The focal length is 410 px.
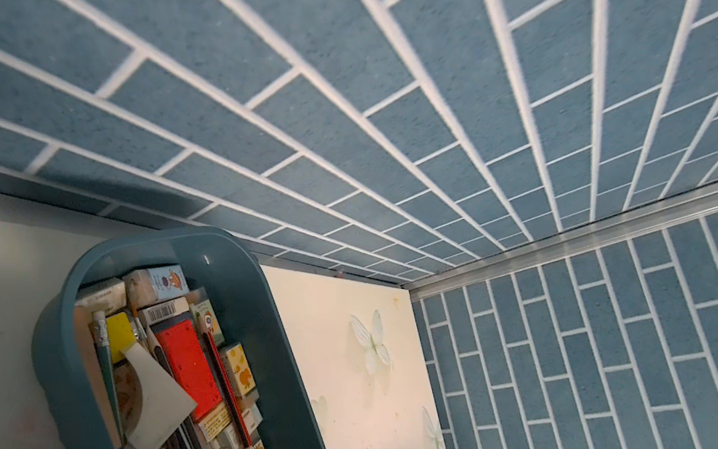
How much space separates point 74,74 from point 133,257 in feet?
0.333

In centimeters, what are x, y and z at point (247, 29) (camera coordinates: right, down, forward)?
(-5.0, -7.6, 18.8)

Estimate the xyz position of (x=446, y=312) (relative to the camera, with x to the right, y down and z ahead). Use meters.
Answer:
(0.159, 0.162, 0.808)

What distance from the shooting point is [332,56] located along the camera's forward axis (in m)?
0.219

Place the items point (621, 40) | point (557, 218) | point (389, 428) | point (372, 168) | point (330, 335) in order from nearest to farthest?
point (621, 40)
point (372, 168)
point (330, 335)
point (389, 428)
point (557, 218)

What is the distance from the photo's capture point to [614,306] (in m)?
0.707

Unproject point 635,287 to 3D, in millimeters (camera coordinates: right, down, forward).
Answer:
(405, 98, 701)

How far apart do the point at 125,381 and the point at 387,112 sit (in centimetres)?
21.6

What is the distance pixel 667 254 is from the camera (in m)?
0.692

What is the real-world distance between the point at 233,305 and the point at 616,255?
63.0 centimetres

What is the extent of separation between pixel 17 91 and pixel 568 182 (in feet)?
1.674

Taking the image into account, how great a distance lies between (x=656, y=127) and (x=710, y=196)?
0.342 metres

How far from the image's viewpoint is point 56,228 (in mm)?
242

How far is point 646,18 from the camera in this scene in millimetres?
279

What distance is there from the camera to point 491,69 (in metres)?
0.273

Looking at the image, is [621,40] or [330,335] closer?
[621,40]

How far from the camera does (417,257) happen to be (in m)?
0.661

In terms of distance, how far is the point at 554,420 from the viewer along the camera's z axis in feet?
2.322

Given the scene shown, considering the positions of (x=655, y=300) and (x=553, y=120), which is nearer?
(x=553, y=120)

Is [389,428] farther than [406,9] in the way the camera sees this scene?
Yes

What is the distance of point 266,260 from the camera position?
0.449 meters

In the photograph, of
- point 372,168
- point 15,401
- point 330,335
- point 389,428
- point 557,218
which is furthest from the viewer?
point 557,218

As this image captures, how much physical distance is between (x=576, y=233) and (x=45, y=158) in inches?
29.20
